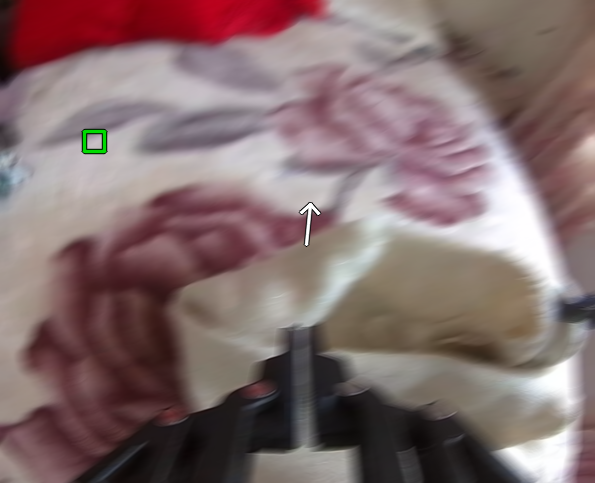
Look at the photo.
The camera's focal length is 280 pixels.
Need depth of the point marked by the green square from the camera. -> 29.4 centimetres
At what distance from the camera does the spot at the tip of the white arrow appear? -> 33.2 centimetres
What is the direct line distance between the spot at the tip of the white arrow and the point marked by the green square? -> 31.2 centimetres
